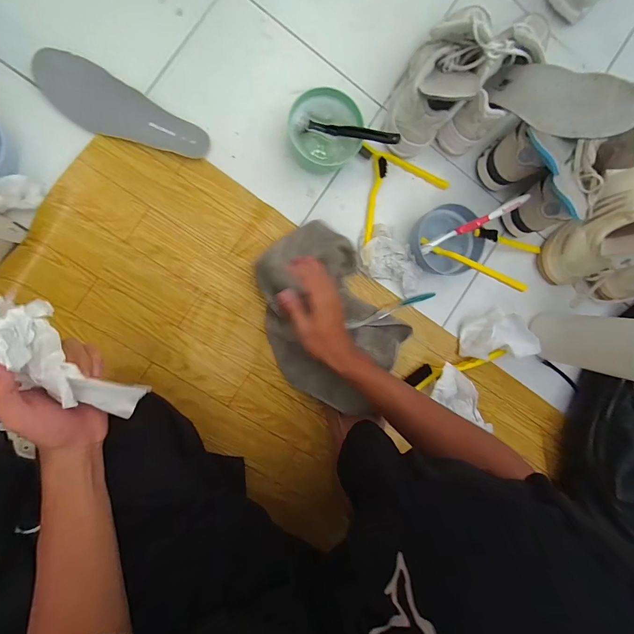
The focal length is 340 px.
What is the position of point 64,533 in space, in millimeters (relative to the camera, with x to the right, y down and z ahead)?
(-224, 190, 305)

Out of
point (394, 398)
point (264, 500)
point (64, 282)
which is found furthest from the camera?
point (264, 500)

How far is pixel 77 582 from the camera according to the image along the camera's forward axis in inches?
11.81

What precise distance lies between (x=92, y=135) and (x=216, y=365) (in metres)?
0.386

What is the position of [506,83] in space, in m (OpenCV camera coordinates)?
(0.283, -0.350, 0.489)

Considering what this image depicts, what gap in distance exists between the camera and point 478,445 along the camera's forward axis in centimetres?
37.7

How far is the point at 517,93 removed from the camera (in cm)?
47.5

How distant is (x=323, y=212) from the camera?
543mm

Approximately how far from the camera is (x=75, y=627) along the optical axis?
290mm

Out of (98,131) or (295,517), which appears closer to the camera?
(98,131)

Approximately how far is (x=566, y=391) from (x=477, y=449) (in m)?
0.382

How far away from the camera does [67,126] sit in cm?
46.4

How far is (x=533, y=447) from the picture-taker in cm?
61.9

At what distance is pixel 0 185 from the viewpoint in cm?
43.0

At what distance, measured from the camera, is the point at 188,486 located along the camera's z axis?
1.393 ft

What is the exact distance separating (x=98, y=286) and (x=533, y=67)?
701 mm

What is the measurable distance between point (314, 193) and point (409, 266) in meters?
0.194

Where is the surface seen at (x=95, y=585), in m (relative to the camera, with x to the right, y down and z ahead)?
(-0.196, 0.236, 0.307)

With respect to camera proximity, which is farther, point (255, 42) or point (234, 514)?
point (255, 42)

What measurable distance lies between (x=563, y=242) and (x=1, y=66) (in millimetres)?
882

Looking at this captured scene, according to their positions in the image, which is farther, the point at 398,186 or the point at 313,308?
the point at 398,186

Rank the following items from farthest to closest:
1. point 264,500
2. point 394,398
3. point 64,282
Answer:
point 264,500
point 64,282
point 394,398

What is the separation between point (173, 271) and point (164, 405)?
196mm
